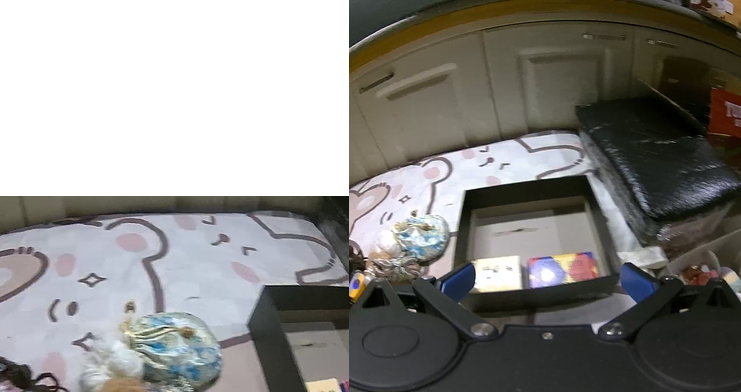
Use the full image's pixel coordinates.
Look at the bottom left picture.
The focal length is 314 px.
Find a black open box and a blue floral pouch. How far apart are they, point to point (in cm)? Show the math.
Black open box: pixel (275, 336), depth ≈ 30.7 cm
Blue floral pouch: pixel (178, 348), depth ≈ 31.2 cm
Gap in the image plane ≈ 10.2 cm
Depth gap = 31.2 - 30.7 = 0.5 cm
Total distance = √(gap in the image plane² + depth gap²) = √(10.2² + 0.5²) = 10.2 cm
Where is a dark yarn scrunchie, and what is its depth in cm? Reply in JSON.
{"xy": [2, 390], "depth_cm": 25.5}
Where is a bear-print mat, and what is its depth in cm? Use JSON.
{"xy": [195, 252], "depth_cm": 45.3}
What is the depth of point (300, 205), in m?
0.533
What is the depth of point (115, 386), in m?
0.266
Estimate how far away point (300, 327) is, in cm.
38.0
